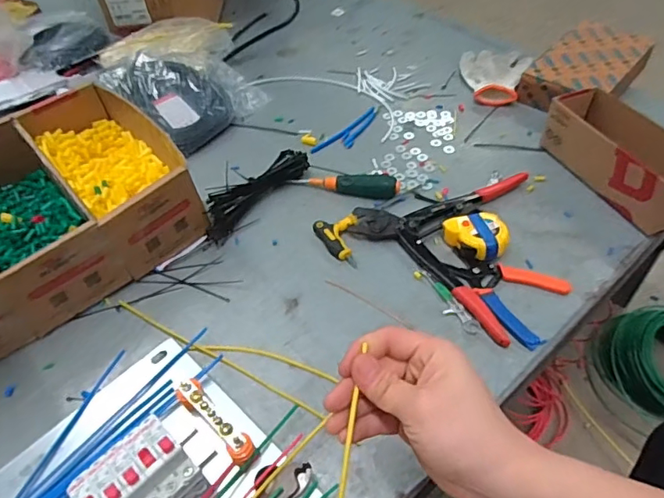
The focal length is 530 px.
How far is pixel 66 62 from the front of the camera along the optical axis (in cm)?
106.1

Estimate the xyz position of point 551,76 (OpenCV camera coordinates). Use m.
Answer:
(0.366, -0.287, 0.876)

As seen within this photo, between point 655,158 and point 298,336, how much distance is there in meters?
0.550

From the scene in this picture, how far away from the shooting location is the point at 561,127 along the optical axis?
2.578 ft

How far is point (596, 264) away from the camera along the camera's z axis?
669 mm

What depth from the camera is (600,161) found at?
737mm

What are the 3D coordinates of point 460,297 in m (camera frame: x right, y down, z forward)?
(0.156, 0.059, 0.637)

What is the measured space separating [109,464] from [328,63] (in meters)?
0.837

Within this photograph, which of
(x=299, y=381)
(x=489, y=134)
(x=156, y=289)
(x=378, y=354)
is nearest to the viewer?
(x=378, y=354)

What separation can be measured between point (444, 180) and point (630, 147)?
0.267 m

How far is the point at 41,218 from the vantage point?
2.364 ft

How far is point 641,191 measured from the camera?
2.244ft

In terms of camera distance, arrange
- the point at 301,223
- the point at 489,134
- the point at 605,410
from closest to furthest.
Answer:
the point at 301,223, the point at 489,134, the point at 605,410

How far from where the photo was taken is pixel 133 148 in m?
0.794

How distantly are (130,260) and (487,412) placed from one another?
0.491 meters

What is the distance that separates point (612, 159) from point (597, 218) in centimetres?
8.2

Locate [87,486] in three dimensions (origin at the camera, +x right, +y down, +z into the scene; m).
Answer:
(-0.202, 0.197, 0.434)

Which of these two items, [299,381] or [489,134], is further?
[489,134]

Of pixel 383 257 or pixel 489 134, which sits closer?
pixel 383 257

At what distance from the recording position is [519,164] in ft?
2.685

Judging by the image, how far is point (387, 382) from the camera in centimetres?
36.2

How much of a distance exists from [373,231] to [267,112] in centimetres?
36.1

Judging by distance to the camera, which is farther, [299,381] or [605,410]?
[605,410]
